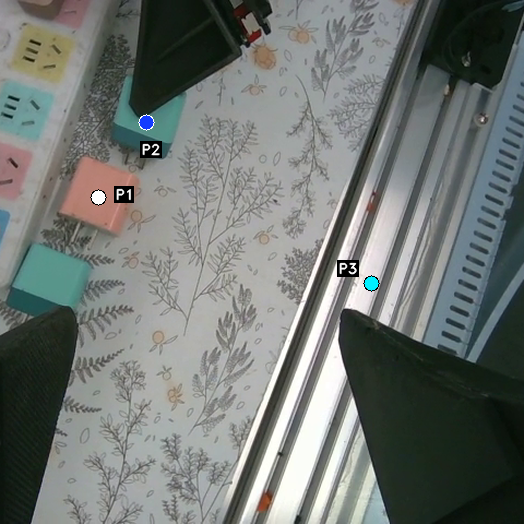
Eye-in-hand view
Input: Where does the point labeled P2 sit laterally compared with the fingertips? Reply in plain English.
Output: The lateral move that lines the hand up with the point labeled P2 is 42 mm to the left.
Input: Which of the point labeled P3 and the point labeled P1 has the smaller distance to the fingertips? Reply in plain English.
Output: Between the point labeled P3 and the point labeled P1, the end effector is closest to the point labeled P1.
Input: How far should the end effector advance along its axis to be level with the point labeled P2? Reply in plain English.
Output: The remaining forward travel before the fingers are even with the point labeled P2 is 180 mm.
